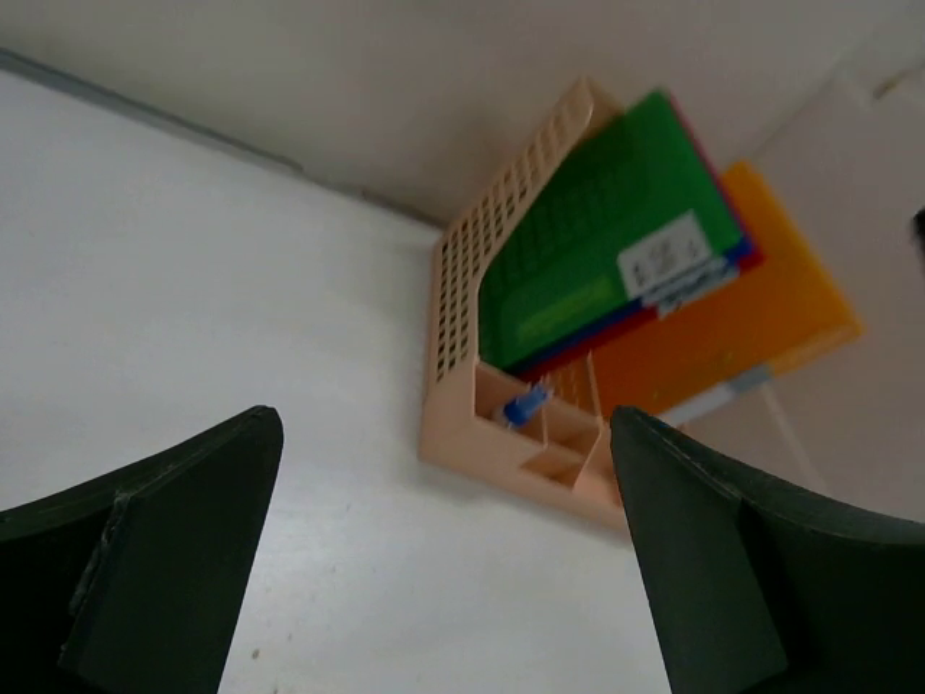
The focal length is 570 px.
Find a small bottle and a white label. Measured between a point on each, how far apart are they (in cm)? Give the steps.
Small bottle: at (515, 412), depth: about 50.4 cm
White label: at (672, 249), depth: about 46.3 cm
Difference across the image: about 18.7 cm
Depth difference = 50.4 - 46.3 = 4.1 cm
Total distance = sqrt(difference across the image^2 + depth difference^2) = sqrt(18.7^2 + 4.1^2) = 19.1 cm
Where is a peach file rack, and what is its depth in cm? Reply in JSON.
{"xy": [554, 461], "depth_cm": 55.5}
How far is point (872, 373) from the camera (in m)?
0.675
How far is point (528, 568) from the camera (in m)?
0.531
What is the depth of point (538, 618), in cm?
50.8
